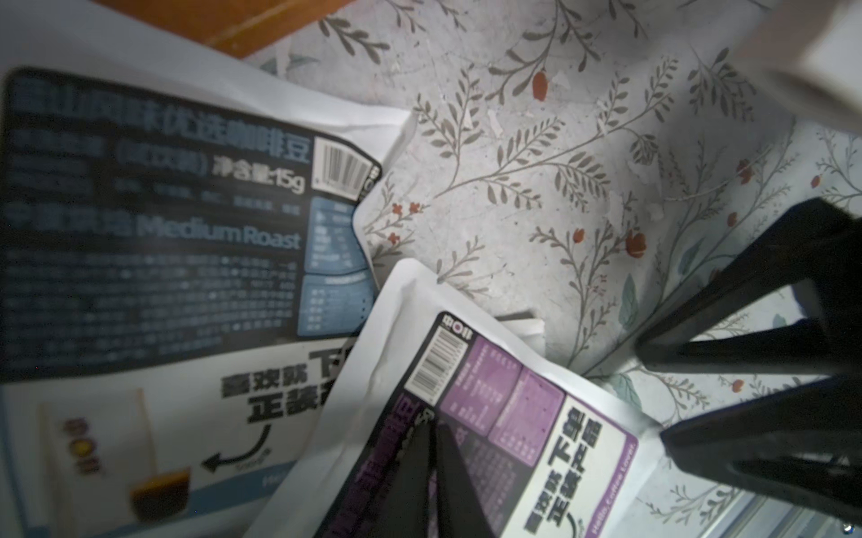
In the photo, the purple pouch located at [537, 419] is found to the right of the gripper.
In the left-right direction, the grey-blue pouch located at [162, 232] is displaced from the claw by 0.058 m to the left.
The approach depth from the fingertips to the purple pouch located at [537, 419] is about 0.008 m.
